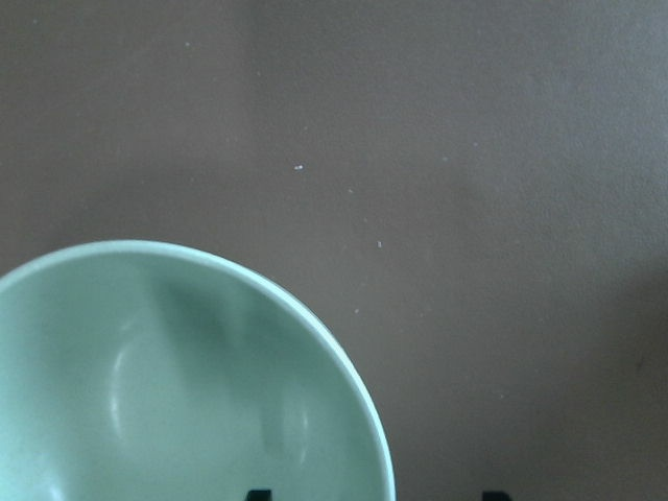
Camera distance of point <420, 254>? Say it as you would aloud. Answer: seven inches
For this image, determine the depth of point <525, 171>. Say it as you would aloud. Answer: seven inches
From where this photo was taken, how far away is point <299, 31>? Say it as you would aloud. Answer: seven inches
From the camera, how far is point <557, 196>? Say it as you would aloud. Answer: seven inches
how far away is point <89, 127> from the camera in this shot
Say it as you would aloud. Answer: seven inches
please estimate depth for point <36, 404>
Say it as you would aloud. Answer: six inches
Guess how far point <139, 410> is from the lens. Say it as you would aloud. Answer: seven inches
